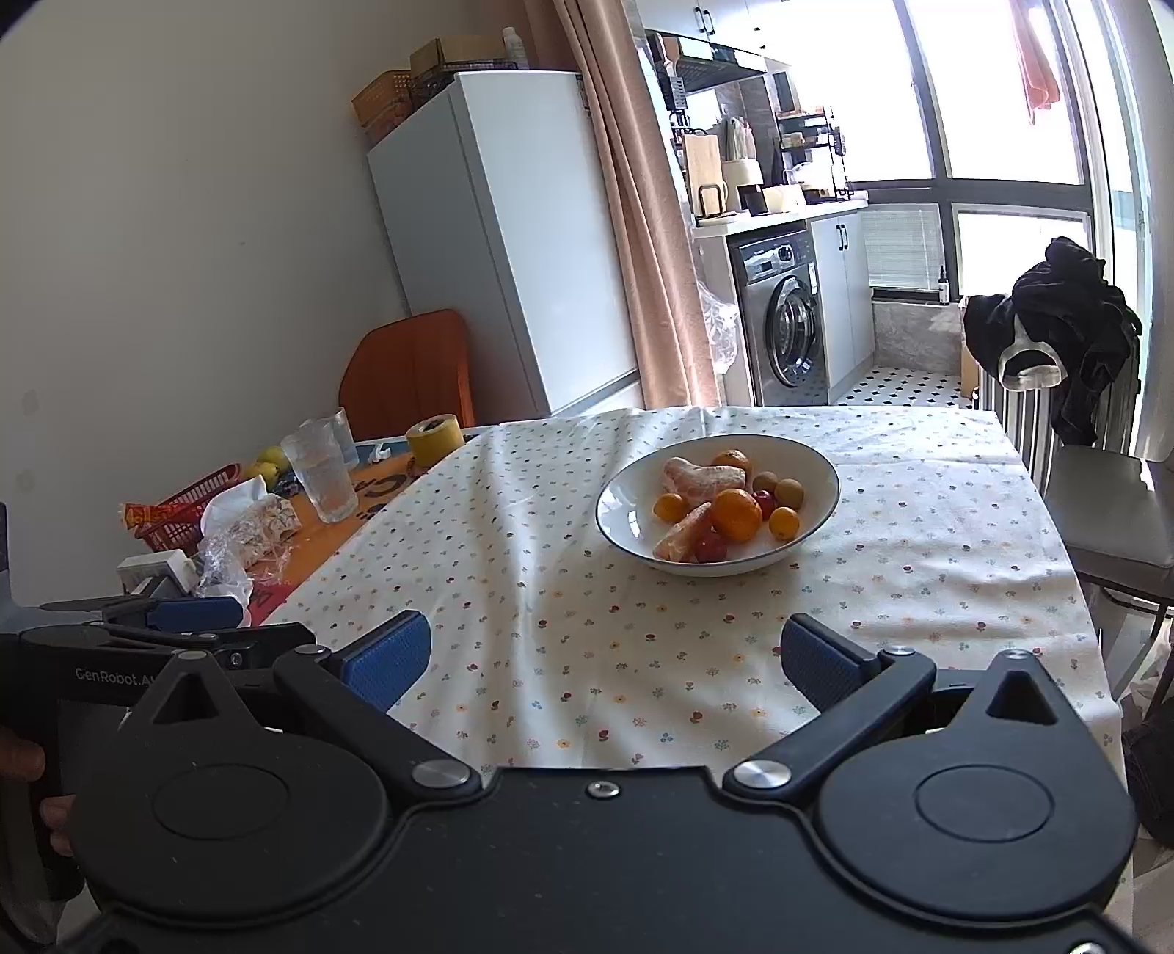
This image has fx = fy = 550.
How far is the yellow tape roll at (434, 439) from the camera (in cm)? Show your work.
Real size ≈ 7.7 cm
Opposite edges: (412, 450), (460, 430)
Size in pixels = √((460 − 412)² + (450 − 430)²) = 52 px
Depth = focal length × real size ÷ size in pixels = 550 × 7.7 ÷ 52 = 81.4 cm
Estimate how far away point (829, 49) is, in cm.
201.1
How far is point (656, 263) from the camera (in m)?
1.358
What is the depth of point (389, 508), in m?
0.639
